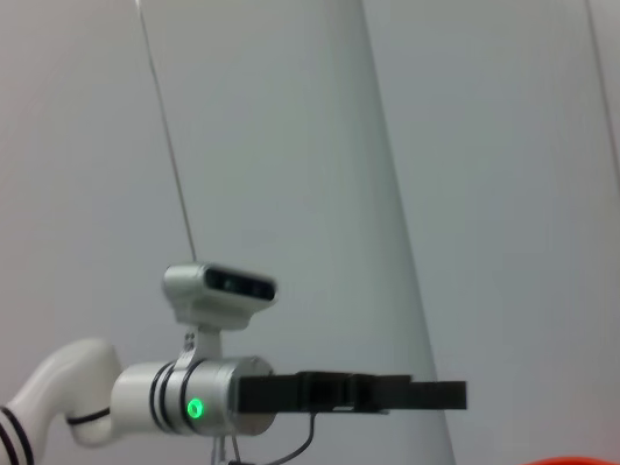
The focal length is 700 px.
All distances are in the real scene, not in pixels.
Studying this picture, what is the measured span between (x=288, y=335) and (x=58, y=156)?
0.371 metres

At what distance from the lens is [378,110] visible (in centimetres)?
95.9

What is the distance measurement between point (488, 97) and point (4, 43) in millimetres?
591

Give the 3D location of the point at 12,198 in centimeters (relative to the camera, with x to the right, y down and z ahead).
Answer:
(-36.9, -4.1, 89.2)

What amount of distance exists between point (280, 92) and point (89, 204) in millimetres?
287

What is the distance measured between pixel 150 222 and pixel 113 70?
0.198 m

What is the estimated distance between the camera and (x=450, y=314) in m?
0.907

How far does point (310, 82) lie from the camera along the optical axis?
953 millimetres

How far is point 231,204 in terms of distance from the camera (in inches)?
36.89

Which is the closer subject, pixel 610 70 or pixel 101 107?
pixel 610 70

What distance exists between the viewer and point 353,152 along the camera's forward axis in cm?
96.1

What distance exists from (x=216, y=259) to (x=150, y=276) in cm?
8.6

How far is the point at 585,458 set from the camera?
0.648 meters

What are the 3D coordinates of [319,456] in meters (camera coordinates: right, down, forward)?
(0.013, 0.303, 0.947)

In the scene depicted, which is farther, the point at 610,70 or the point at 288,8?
the point at 288,8

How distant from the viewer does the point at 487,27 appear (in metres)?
0.797

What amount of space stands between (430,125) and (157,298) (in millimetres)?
412

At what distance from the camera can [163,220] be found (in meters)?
0.924

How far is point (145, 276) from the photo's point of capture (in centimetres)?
91.8

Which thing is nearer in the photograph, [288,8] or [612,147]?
[612,147]

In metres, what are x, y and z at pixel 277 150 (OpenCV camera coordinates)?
(-0.043, -0.109, 0.948)
